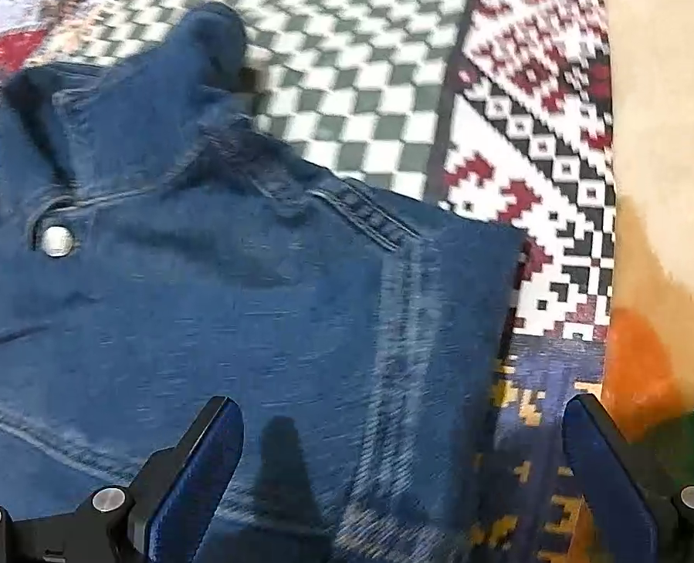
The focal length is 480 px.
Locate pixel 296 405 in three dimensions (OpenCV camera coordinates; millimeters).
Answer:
(-17, 39, 146)

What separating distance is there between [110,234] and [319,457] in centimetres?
16.0

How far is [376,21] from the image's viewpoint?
0.754 ft

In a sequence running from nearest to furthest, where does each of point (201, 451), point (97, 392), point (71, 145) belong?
point (201, 451)
point (97, 392)
point (71, 145)

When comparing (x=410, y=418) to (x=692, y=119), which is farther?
(x=692, y=119)

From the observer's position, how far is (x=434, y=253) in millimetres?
154

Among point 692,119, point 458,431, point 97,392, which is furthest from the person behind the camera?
point 97,392

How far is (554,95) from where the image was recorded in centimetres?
17.0

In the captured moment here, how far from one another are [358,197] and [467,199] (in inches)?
1.62

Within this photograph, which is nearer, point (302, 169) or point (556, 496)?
point (556, 496)

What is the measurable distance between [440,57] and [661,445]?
0.610ft

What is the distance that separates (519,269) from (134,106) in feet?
0.654

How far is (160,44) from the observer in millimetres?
211

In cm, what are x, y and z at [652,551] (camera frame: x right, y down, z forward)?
(4.8, 4.5, 5.6)

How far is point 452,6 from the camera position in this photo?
21.4cm

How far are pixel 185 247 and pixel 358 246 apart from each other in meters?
0.081

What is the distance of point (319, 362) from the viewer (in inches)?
6.10

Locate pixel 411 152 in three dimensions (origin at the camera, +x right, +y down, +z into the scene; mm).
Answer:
(26, -54, 190)

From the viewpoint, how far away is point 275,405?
0.150m

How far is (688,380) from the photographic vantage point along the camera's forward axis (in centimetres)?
11.5

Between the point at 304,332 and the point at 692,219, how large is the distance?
14.4cm

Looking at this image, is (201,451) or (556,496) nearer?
(201,451)

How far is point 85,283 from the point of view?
218 millimetres
